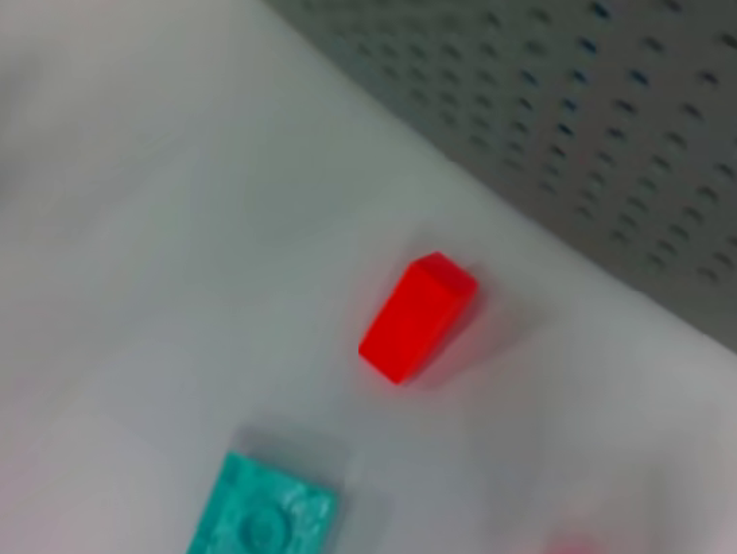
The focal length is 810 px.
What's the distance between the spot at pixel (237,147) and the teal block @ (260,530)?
around 11.5 centimeters
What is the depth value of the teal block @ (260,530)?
around 21.8 centimeters
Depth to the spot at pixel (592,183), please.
around 17.5 centimeters
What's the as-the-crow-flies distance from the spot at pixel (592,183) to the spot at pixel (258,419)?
around 11.5 centimeters
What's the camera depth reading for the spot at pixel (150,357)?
around 24.1 centimeters
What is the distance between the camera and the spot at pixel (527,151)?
around 18.2 centimeters
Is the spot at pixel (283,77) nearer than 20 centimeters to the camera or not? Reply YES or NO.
NO
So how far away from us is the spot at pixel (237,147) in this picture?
around 25.6 centimeters
